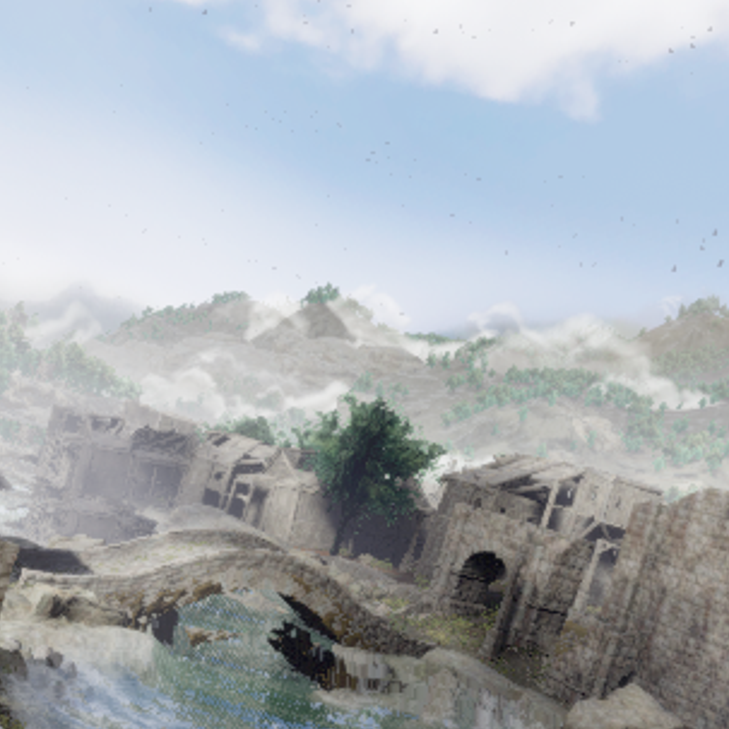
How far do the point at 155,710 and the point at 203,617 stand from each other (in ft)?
49.6

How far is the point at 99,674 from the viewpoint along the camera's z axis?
71.6 feet

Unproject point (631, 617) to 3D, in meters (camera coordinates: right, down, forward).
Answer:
(11.82, 11.54, 34.63)

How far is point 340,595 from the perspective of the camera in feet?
108

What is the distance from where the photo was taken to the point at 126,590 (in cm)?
2732

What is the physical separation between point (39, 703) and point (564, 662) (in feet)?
78.3

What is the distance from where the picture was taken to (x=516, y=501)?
5324cm

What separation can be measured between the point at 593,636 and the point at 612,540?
20766 mm

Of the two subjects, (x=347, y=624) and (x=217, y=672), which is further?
(x=347, y=624)

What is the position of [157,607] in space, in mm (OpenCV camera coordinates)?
(-8034, 9503, 28001)

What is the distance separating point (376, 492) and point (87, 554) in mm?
32692

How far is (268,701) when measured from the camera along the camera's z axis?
2675 cm

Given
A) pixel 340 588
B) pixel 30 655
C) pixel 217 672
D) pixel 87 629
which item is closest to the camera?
pixel 30 655

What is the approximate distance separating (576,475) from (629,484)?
3235 mm

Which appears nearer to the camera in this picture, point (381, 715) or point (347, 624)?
point (381, 715)

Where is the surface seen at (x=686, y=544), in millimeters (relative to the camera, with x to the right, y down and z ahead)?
(13553, 8015, 33899)

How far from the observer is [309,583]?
1260 inches

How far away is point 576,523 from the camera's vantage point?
172 ft

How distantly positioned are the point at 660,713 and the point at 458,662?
356 inches

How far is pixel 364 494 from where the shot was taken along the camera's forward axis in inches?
2383

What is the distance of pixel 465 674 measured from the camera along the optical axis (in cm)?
3361

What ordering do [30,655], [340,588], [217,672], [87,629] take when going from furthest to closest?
[340,588] → [217,672] → [87,629] → [30,655]
